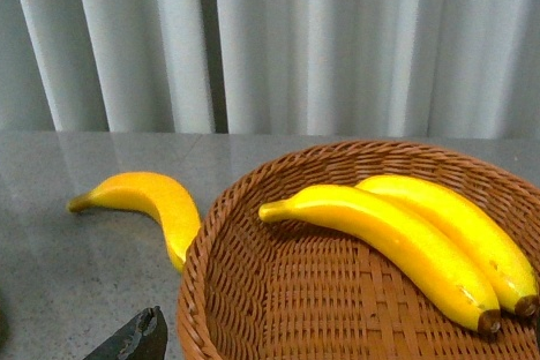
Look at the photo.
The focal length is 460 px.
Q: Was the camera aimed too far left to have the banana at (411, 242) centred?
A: yes
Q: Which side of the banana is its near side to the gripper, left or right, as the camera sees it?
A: left
